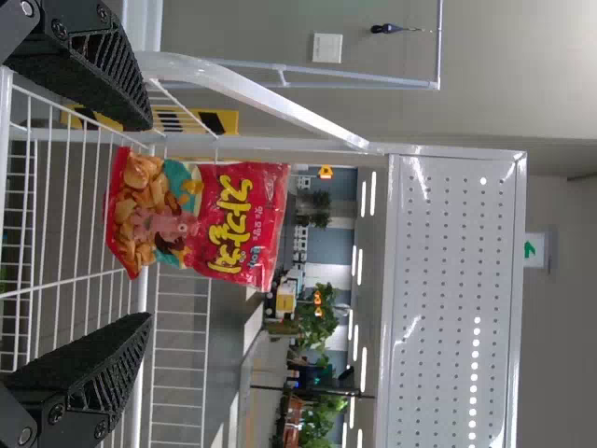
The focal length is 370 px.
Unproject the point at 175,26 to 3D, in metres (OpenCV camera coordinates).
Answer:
(-0.536, -0.853, 1.599)

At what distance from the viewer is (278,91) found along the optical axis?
1.55 metres

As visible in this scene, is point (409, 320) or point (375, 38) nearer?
point (409, 320)

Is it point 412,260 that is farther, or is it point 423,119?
point 423,119

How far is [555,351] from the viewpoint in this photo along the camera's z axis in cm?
219.2

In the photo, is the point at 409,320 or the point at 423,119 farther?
the point at 423,119

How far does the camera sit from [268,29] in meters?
1.55

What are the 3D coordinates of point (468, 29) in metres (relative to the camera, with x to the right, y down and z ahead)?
(0.701, -0.784, 1.489)

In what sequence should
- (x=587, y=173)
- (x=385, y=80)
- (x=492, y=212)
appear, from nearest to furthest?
(x=492, y=212) < (x=385, y=80) < (x=587, y=173)

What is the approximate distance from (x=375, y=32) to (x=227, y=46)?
630 millimetres

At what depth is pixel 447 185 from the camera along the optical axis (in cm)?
50.5

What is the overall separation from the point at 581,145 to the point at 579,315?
41.29 inches

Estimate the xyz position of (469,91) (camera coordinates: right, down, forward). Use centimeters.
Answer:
(70.0, -52.7, 148.1)

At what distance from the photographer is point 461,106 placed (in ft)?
4.86

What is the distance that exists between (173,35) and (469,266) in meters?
1.60

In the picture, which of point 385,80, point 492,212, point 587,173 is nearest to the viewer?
point 492,212

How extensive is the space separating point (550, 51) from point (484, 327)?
1477mm

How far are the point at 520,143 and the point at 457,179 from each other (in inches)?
51.33

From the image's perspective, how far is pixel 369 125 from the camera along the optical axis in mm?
1510

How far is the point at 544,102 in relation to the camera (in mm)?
1456

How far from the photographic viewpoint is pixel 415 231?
50.6 cm

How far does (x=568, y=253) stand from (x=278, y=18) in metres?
2.05

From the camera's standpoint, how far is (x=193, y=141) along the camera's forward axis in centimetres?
51.3
